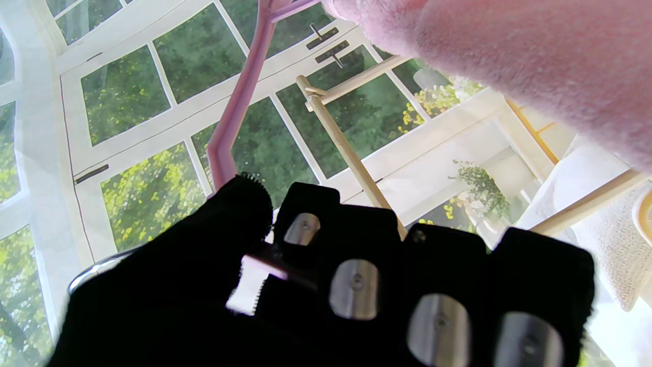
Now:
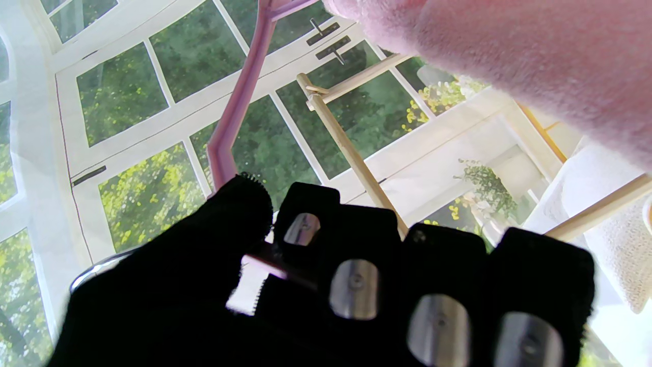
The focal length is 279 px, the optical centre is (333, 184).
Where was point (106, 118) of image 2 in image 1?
[109, 117]
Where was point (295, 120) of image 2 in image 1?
[294, 121]
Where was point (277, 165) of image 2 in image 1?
[276, 165]
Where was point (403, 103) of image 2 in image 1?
[399, 106]
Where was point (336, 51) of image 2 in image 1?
[335, 55]
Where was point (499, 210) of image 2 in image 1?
[493, 210]
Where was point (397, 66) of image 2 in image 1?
[394, 69]
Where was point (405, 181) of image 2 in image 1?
[401, 181]
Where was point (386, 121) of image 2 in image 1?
[383, 123]
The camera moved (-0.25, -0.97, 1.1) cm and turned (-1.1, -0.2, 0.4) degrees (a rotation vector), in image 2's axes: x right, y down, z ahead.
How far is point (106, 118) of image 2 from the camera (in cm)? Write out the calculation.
Match in image 1: (109, 117)
Lens distortion: small
Corrected for the turn = (109, 117) rotated by (1.1, 0.2, -0.4) degrees = (109, 113)
Shift in y = 113 − 118 = -5 px, too small to triangulate
Estimated depth ≈ 54.7 cm
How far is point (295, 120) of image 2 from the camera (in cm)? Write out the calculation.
Match in image 1: (294, 121)
Lens distortion: small
Corrected for the turn = (294, 121) rotated by (1.1, 0.2, -0.4) degrees = (294, 116)
Shift in y = 116 − 120 = -4 px, too small to triangulate
Estimated depth ≈ 49.7 cm
